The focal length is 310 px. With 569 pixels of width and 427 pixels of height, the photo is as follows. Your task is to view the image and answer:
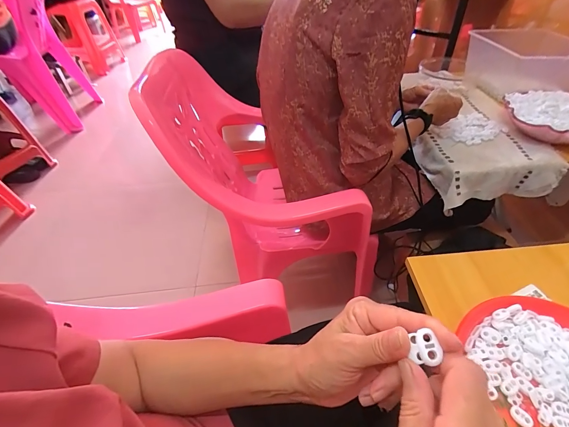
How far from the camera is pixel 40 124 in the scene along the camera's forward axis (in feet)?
6.09

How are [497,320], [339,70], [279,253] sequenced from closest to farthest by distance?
[497,320] → [339,70] → [279,253]

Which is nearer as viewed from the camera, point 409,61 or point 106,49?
point 409,61

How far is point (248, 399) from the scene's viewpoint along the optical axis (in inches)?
11.64

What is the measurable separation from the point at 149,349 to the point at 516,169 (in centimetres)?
75.2

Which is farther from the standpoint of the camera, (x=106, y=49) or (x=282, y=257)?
(x=106, y=49)

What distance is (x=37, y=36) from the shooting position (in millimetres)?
1498

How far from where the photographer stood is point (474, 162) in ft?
2.09

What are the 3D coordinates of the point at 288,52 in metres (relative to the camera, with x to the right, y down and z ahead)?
(0.009, -0.265, 0.505)

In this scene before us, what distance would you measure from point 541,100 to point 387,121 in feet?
1.63

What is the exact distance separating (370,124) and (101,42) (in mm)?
2298

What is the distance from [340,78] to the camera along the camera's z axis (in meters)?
0.47

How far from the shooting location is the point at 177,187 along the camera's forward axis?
146.5 centimetres

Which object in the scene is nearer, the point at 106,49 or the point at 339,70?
the point at 339,70

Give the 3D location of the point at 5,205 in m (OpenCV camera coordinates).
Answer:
(-0.968, -0.030, 1.188)

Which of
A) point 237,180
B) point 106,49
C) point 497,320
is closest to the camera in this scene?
point 497,320

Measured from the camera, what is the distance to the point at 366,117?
1.657 ft

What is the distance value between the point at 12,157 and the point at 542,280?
71.79 inches

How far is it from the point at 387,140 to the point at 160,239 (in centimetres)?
128.6

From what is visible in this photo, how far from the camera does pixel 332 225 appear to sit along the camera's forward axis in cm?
68.5

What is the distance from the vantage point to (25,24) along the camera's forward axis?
1.42m

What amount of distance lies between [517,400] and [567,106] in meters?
0.70

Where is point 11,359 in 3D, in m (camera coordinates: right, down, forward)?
(-0.180, 0.097, 0.227)
